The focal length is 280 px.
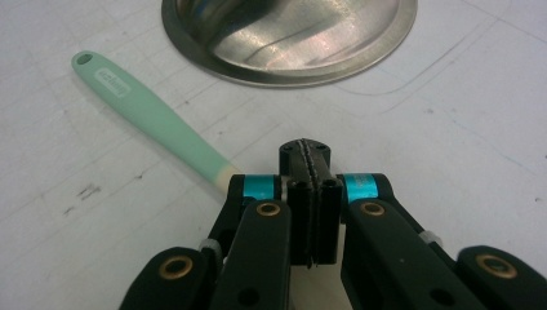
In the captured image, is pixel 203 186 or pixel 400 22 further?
pixel 400 22

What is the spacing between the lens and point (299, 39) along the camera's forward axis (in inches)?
5.52

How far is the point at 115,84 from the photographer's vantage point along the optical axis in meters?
0.132

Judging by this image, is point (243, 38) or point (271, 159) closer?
point (271, 159)

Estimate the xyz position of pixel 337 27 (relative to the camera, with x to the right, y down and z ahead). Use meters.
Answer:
(0.033, -0.064, 0.142)

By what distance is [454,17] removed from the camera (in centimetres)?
15.1

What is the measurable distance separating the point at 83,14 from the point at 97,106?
7.5cm

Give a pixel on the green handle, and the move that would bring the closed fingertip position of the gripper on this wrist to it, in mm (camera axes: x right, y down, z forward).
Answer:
[149, 116], offset (-64, -23, 11)

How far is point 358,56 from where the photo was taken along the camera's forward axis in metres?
0.134

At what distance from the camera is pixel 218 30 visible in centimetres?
14.8

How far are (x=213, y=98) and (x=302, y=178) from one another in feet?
0.244

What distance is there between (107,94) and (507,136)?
6.96 inches

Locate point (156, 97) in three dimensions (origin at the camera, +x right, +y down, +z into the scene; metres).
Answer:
(-0.055, -0.027, 0.131)

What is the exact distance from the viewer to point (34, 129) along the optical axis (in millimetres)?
128

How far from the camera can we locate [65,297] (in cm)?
9.4

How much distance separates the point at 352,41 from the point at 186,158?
0.097 metres

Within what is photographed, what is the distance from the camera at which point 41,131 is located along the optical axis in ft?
0.418

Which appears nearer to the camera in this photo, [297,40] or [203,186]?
[203,186]
